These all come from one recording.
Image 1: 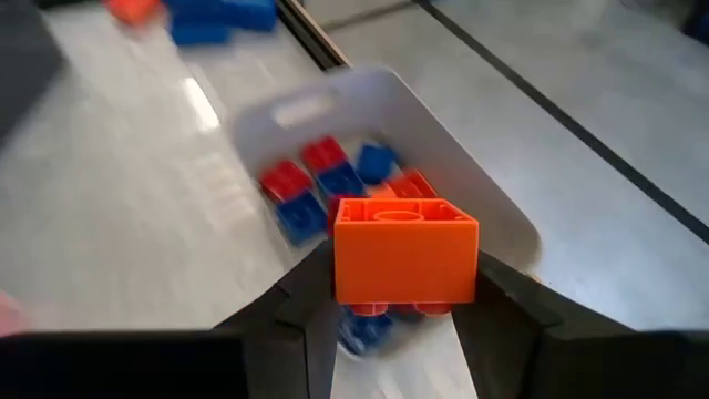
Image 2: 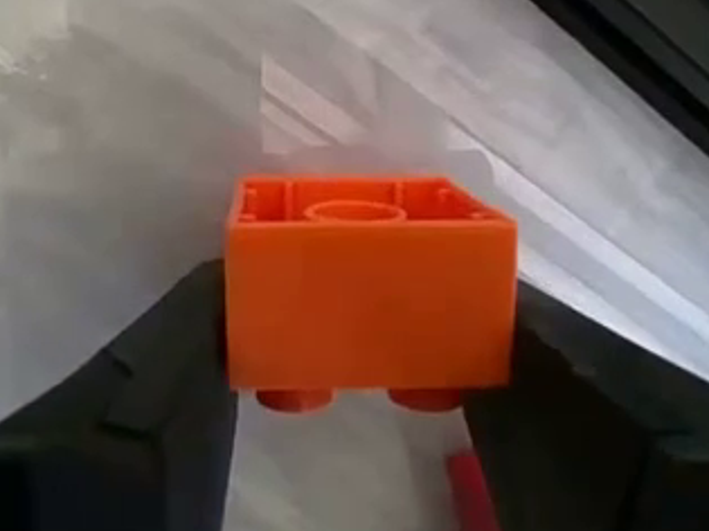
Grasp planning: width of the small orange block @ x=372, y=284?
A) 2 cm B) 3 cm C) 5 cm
B
